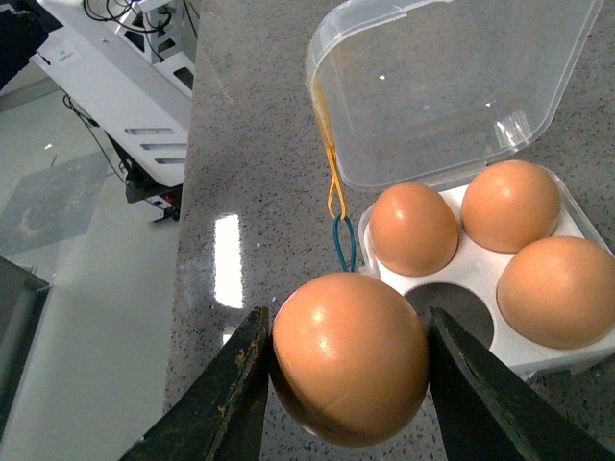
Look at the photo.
Where along the depth axis is the point at (449,321), counting from the camera (mm)? 90
At what distance from the camera does the point at (218,361) appear (mm)? 76
How far into the scene is the point at (500,442), counting from the camera (mm)? 63
What's the distance to the point at (394,203) from the camera position (mm)? 176
How much is the distance from the point at (394,203) to the point at (218,361) (mm)? 122
in the picture how much farther away the point at (226,321) is than the point at (355,364)
Answer in mm. 158
Estimate depth: the point at (165,77). Answer in mm. 1283
